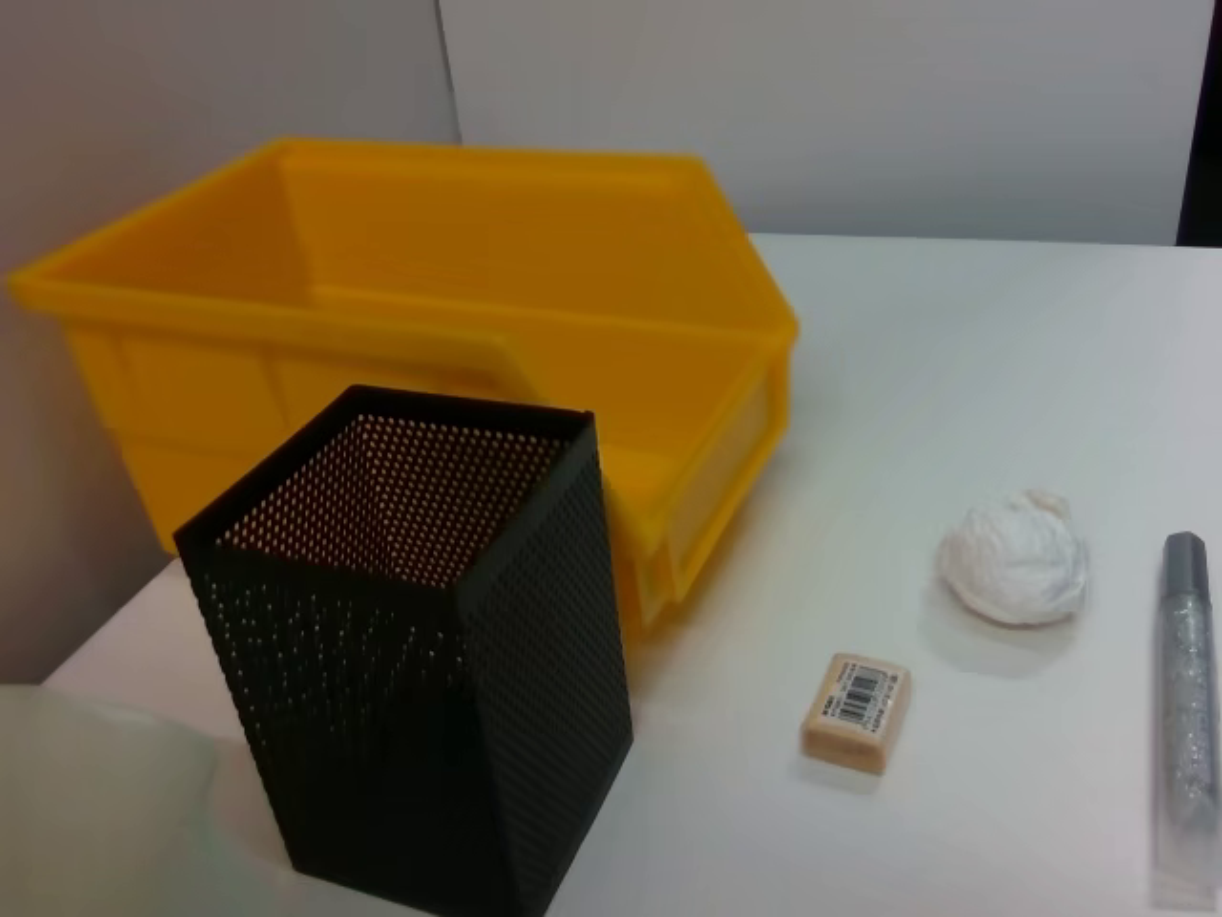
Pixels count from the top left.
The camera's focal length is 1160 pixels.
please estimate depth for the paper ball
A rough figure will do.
Somewhere near 343 mm.
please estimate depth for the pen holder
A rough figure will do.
Somewhere near 237 mm.
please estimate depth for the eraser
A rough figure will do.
Somewhere near 319 mm.
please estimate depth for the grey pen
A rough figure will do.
Somewhere near 314 mm.
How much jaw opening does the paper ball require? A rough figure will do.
Best guess: 39 mm.
